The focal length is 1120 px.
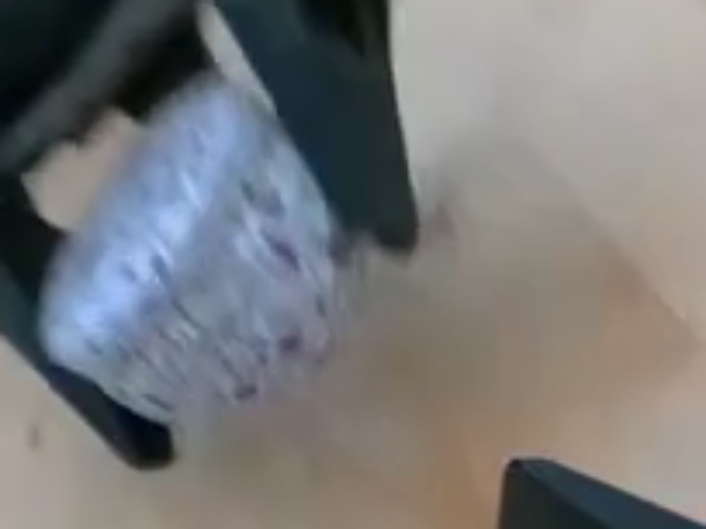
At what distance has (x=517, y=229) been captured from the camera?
28.1cm

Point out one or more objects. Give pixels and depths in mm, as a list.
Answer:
- cup [202, 295]: 205 mm

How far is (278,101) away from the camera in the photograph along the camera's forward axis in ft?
0.71

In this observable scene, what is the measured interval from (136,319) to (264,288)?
2.5 centimetres

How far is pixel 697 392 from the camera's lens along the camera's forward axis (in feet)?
0.74

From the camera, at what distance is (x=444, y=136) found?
32.0 cm

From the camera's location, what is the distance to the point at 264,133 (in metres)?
0.21

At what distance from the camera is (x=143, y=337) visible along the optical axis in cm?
20.7

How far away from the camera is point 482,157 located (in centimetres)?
30.5

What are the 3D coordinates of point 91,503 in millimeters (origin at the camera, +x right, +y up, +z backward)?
(-73, -66, -303)

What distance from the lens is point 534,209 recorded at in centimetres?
28.1

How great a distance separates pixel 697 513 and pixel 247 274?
88 mm

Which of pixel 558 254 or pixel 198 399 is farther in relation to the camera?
pixel 558 254

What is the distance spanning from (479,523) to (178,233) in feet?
0.28

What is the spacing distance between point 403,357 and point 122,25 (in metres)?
0.10

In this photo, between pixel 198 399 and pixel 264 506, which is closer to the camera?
pixel 198 399

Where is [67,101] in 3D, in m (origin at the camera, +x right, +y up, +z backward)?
(-0.066, 0.038, -0.252)

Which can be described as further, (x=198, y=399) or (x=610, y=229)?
(x=610, y=229)
